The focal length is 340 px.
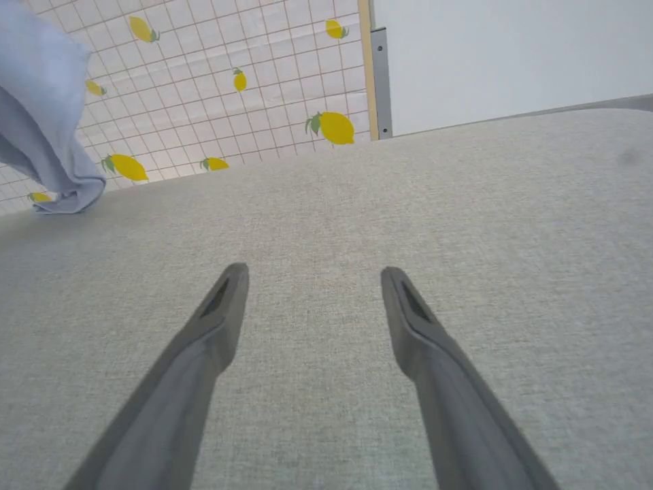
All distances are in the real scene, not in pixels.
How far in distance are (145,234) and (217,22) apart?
637mm

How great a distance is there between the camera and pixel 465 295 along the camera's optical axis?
17.7cm

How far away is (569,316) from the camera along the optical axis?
0.162 m

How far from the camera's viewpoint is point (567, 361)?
0.146 meters

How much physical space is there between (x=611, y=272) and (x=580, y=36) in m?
1.036

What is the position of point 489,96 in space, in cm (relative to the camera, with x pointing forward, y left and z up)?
(98.0, -46.4, 42.5)

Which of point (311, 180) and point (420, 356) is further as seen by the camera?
point (311, 180)

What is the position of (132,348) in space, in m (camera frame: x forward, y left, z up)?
(0.181, 0.110, -0.059)

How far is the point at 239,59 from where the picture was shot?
0.744 m

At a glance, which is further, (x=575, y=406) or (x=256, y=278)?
(x=256, y=278)

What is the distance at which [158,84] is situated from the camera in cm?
77.0

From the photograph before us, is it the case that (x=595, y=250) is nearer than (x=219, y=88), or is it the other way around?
(x=595, y=250)

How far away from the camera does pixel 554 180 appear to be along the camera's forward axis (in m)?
0.249

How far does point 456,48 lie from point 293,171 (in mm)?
816

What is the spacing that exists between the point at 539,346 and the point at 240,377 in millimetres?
136

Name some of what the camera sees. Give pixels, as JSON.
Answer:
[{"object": "garment", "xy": [3, 95]}]

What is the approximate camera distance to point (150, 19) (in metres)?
0.687

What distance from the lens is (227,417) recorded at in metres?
0.145
